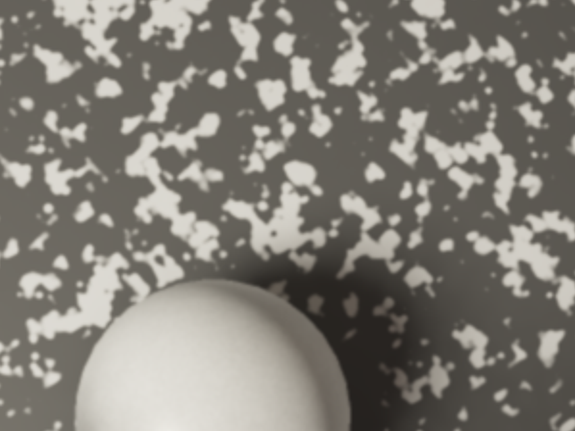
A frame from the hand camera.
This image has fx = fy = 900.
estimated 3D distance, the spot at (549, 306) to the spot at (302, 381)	7 cm
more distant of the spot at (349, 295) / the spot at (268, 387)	The spot at (349, 295)
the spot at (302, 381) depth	14 cm
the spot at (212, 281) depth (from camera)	15 cm
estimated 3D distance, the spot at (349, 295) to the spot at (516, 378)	4 cm
